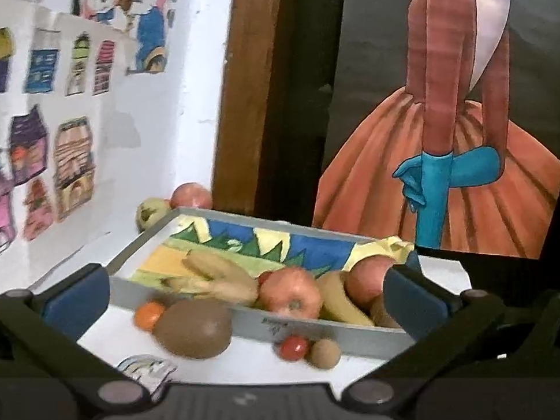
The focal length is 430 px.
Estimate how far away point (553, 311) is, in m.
0.07
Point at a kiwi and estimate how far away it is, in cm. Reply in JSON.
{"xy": [192, 327], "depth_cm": 34.2}
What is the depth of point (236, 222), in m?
0.63
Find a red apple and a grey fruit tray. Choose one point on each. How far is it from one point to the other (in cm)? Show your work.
Red apple: at (288, 293), depth ≈ 38.2 cm
Grey fruit tray: at (317, 246), depth ≈ 60.1 cm
Offset in the image plane ≈ 6.3 cm
Depth offset = 60.1 - 38.2 = 21.9 cm
Total distance = √(offset in the image plane² + depth offset²) = √(6.3² + 21.9²) = 22.8 cm
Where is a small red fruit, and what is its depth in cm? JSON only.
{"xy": [295, 348], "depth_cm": 35.9}
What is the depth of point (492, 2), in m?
0.76
